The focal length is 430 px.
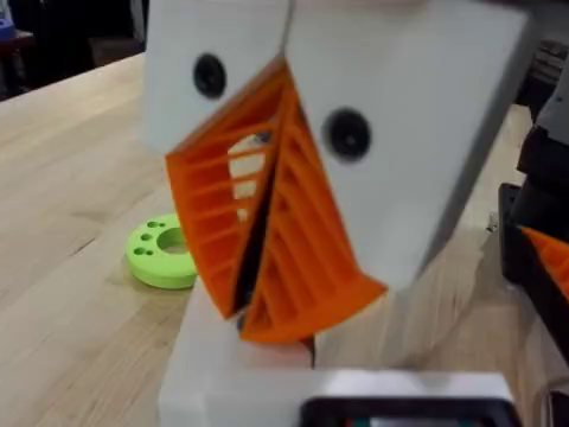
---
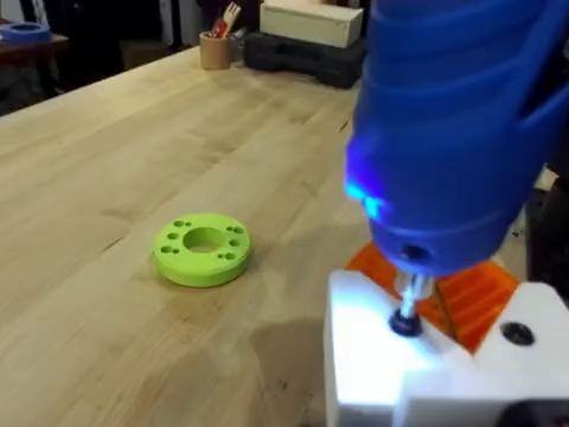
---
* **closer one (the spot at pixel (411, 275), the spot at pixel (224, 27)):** the spot at pixel (411, 275)
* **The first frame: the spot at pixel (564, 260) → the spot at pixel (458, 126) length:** 14.4 cm
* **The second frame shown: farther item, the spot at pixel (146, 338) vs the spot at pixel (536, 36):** the spot at pixel (146, 338)
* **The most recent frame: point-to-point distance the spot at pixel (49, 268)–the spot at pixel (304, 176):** 29.8 cm
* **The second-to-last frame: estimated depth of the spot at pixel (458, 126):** 8.6 cm
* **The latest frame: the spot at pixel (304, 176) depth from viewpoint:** 55.2 cm
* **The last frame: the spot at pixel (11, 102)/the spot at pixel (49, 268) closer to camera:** the spot at pixel (49, 268)
